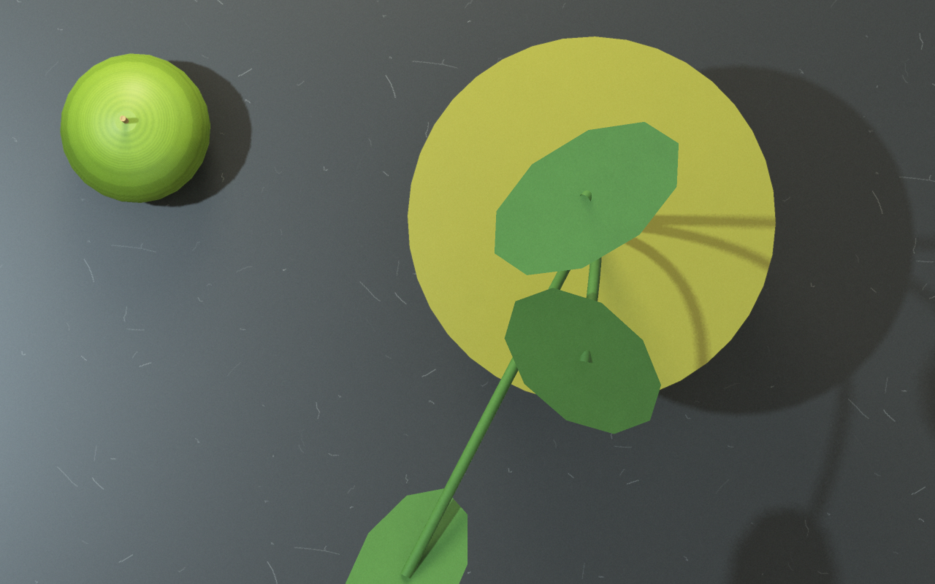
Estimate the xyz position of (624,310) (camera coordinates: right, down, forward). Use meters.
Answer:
(0.063, 0.008, 1.087)

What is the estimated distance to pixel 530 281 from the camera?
42.85 inches

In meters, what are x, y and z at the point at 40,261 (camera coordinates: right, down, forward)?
(-0.194, -0.014, 1.226)

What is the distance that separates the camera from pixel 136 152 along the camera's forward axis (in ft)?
3.833

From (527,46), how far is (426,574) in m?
0.372

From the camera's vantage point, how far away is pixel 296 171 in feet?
4.023

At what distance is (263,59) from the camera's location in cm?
122.9

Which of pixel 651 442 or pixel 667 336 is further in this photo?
pixel 651 442

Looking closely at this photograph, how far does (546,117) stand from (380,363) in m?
0.181

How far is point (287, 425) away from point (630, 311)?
0.675ft

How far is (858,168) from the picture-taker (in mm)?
1223

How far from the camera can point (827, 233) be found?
1222 mm

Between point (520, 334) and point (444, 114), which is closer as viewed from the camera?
point (520, 334)

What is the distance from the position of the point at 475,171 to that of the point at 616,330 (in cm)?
20.2

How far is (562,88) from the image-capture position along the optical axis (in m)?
1.092

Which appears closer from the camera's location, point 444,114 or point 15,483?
point 444,114

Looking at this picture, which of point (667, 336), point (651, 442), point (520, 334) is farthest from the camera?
point (651, 442)

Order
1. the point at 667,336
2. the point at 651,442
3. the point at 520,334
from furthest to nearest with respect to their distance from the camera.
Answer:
the point at 651,442 → the point at 667,336 → the point at 520,334

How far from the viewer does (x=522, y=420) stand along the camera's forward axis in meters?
1.220

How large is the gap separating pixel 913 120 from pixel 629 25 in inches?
5.36

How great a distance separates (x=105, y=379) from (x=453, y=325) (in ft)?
0.690

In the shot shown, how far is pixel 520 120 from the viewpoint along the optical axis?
42.97 inches

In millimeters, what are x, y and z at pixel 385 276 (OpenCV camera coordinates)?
(-37, -7, 1223)
